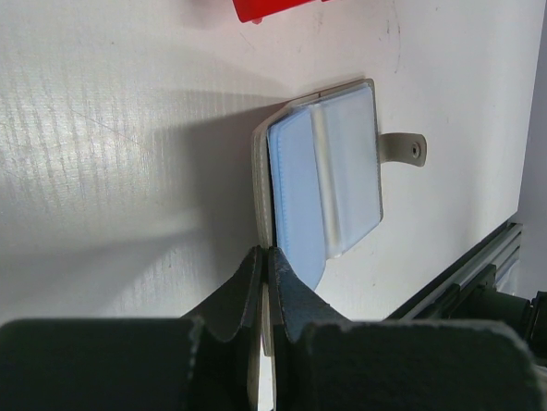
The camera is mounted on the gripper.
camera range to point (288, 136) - 0.167 m
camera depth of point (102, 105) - 0.127 m
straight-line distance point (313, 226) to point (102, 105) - 0.115 m
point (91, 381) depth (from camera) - 0.029 m
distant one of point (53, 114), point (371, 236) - point (371, 236)
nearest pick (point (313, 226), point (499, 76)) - point (313, 226)
